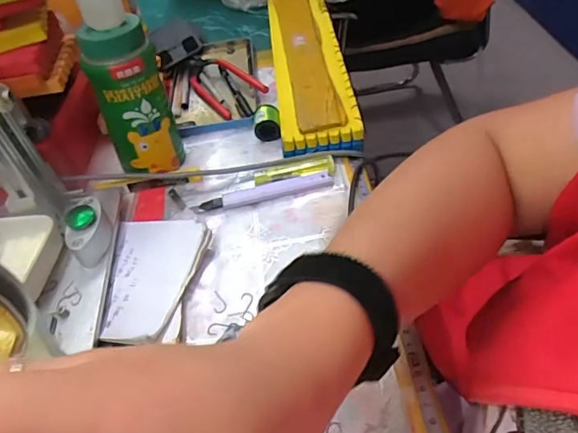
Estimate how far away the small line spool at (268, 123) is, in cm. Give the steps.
Opposite edges: (267, 103), (266, 142)
Real span ≈ 4.1 cm
Apparent span = √((267 - 266)² + (142 - 103)²) = 39 px
Focal length ≈ 470 px
Depth = focal length · real span / apparent span = 470 · 4.1 / 39 = 49.4 cm
